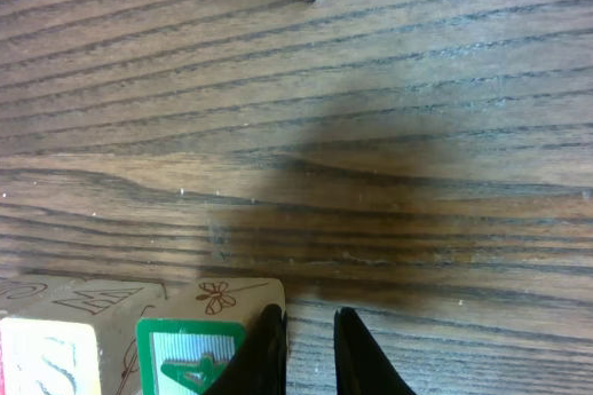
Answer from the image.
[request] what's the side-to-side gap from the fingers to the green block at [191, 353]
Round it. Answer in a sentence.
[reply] To line the gripper up with the green block at [191, 353], it needs to move 3cm left.
